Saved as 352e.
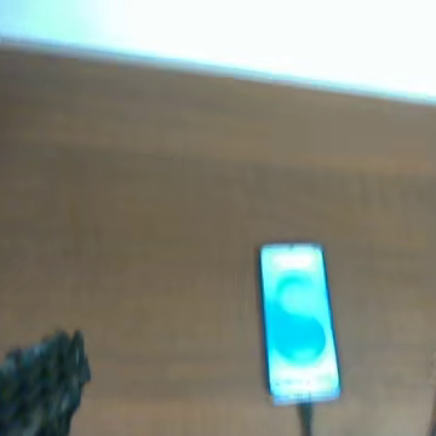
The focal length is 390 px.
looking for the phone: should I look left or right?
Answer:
Right.
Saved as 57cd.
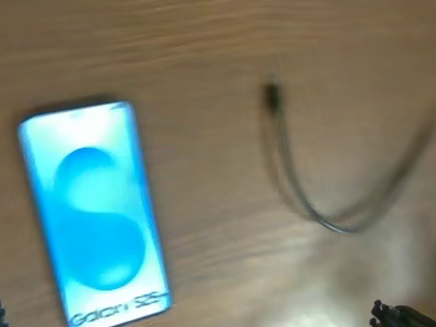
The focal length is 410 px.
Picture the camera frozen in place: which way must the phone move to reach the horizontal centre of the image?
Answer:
Right.
